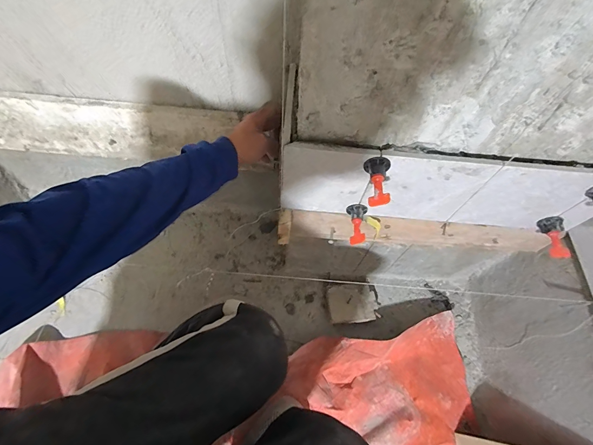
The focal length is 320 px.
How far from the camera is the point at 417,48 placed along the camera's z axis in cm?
29.2

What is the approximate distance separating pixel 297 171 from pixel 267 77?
0.210 meters

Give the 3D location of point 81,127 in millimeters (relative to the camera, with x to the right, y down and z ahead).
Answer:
(-436, -193, 647)

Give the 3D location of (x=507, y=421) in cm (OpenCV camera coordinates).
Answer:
(41.8, 39.5, 63.1)

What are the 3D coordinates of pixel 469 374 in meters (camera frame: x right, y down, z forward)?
(0.424, 0.372, 0.779)

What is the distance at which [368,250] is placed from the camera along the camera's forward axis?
702mm

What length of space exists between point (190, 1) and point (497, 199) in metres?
0.510

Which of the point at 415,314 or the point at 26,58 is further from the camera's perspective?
the point at 415,314

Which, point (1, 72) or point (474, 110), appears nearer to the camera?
point (474, 110)

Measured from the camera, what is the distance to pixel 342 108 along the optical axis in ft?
1.192

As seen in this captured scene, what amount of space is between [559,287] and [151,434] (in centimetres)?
67.0

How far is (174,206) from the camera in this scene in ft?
1.391

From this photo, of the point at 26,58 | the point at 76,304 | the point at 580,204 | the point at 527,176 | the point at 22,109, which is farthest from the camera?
the point at 76,304

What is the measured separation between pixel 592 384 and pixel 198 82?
800mm

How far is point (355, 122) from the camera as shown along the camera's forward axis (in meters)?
0.380

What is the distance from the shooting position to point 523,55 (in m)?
0.290

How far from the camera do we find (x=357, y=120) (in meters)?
0.376

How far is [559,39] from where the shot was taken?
278mm

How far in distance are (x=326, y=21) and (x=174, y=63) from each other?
35.4 cm

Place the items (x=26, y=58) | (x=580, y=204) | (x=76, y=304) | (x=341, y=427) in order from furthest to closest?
(x=76, y=304)
(x=26, y=58)
(x=580, y=204)
(x=341, y=427)

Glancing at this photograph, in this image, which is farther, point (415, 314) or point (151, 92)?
point (415, 314)

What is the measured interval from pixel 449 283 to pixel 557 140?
55.6 cm

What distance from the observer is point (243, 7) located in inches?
17.53
